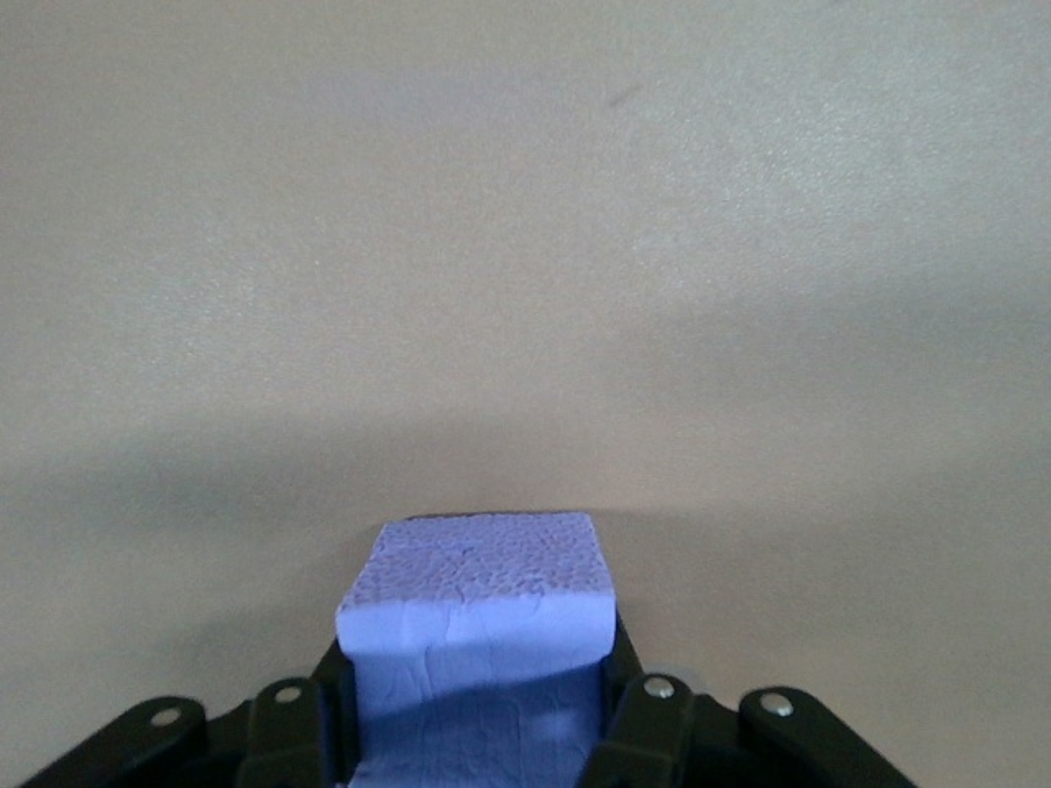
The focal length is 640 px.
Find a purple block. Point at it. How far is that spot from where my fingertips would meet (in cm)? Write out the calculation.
Where the fingertips would meet: at (487, 627), depth ≈ 16.4 cm
Purple block: at (477, 619), depth ≈ 12.2 cm
Forward = object depth - fingertip depth = 12.2 - 16.4 = -4.2 cm
Right of the fingertips ≈ 0.1 cm
Down from the fingertips ≈ -1.7 cm
Total distance = √(forward² + right² + down²) = √((-4.2)² + 0.1² + (-1.7)²) = 4.5 cm
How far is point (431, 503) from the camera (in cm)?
18.7
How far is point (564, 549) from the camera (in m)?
0.150
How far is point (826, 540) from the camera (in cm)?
18.6
